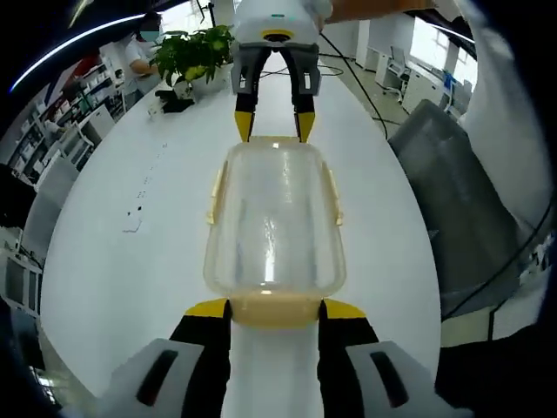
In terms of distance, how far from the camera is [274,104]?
49.2cm

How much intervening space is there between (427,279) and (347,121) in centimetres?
43.0

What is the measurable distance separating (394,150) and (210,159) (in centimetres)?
45.7

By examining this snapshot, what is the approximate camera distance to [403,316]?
20.0 centimetres

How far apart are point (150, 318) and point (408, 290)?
418 mm

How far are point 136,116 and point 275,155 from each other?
93.0 centimetres

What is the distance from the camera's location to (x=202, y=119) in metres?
0.48

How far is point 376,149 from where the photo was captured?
1.227 ft

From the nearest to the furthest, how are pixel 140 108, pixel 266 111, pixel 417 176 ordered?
pixel 417 176 < pixel 266 111 < pixel 140 108

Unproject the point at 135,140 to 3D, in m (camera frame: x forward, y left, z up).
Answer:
(0.481, 0.511, 0.272)

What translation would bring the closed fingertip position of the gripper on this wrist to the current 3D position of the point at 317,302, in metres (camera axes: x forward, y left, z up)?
(-0.016, -0.029, -0.006)

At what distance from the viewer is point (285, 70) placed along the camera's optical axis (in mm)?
701

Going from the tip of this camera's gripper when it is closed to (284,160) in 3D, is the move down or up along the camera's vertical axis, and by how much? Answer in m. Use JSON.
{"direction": "up", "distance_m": 0.109}

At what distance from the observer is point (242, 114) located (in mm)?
186

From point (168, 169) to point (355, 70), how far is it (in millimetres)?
4692

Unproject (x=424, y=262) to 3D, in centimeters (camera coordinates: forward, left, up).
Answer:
(23.7, -25.9, -8.2)

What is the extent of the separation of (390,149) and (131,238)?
24.54 inches

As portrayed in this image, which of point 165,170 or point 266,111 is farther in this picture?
point 266,111

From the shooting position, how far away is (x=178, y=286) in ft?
0.80

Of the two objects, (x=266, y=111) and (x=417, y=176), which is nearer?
(x=417, y=176)

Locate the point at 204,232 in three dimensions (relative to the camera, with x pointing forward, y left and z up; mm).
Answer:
(288, 118, -28)

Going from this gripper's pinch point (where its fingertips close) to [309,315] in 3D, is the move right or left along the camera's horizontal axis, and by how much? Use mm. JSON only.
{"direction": "right", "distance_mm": 24}

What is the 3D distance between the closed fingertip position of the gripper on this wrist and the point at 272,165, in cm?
12.0

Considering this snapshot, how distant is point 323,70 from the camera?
70.6 cm

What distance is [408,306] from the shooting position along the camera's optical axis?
0.675 ft

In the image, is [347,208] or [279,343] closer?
[279,343]

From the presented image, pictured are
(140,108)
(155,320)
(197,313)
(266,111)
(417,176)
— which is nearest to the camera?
(197,313)
